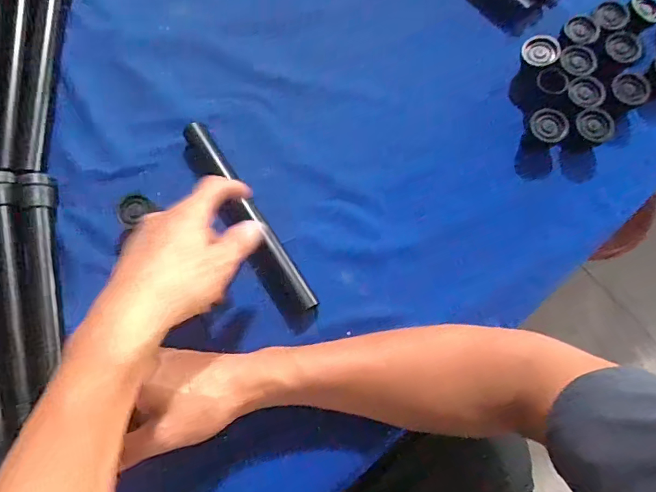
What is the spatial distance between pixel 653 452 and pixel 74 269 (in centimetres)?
47.2

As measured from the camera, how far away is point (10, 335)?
39.5 cm

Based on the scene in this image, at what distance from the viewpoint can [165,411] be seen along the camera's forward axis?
0.33 metres

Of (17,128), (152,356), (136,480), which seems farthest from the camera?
(17,128)

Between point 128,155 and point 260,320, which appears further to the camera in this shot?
point 128,155

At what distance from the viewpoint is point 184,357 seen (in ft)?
1.17

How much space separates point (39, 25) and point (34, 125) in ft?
0.38

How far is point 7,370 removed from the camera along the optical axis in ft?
1.25

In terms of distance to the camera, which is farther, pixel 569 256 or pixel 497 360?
pixel 569 256

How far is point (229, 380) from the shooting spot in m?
0.34

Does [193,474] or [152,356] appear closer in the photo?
[152,356]

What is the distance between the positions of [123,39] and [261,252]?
286 millimetres

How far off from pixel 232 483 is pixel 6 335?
0.24 metres

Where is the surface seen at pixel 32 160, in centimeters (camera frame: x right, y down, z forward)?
(-29.5, -8.5, 45.0)

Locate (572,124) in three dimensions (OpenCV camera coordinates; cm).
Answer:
(22.7, -11.3, 41.9)

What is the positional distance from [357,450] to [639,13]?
0.49 meters

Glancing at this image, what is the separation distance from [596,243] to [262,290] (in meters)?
0.32

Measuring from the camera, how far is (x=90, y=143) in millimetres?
460

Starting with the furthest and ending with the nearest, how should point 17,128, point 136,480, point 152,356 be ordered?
point 17,128 > point 136,480 > point 152,356

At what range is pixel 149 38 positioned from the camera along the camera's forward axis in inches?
19.33

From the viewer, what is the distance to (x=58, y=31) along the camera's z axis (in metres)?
0.49

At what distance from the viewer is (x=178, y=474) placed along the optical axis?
41.3cm

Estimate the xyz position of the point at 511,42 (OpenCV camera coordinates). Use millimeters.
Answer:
(186, -207, 457)
